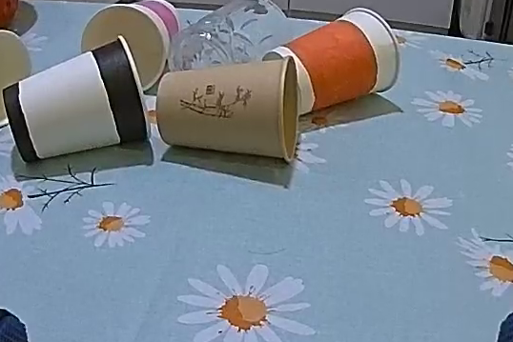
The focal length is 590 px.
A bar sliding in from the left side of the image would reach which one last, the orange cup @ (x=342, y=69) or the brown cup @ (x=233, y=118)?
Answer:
the orange cup
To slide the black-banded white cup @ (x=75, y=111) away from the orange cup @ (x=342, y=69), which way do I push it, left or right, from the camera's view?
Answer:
left
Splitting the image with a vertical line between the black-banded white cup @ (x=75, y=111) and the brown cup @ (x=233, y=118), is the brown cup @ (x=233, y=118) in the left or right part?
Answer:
right
